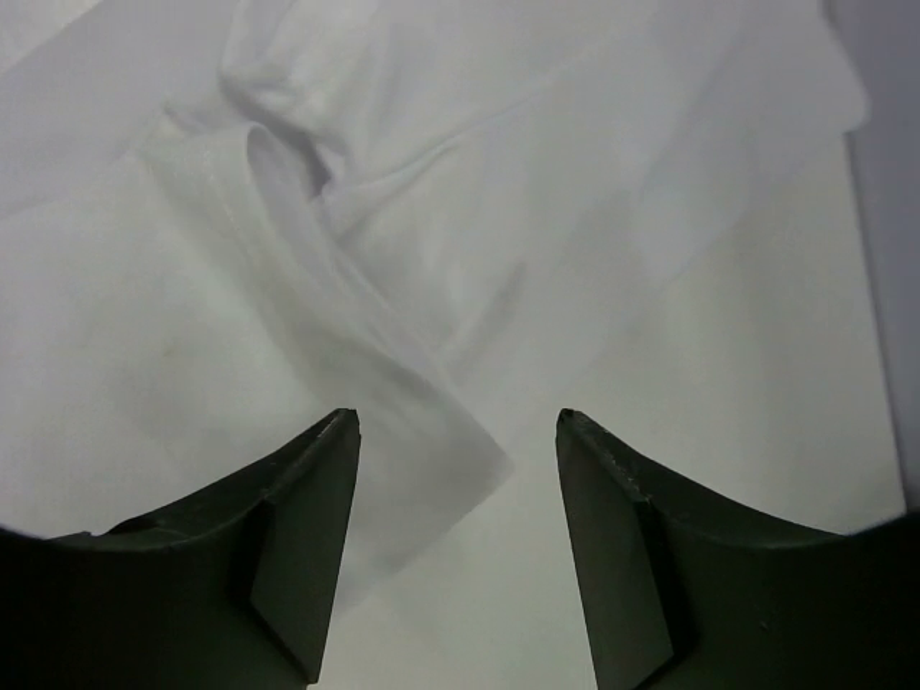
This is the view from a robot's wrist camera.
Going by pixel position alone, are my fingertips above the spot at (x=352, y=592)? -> yes
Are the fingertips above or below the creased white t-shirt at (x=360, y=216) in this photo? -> below
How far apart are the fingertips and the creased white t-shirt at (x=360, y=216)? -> 71 millimeters
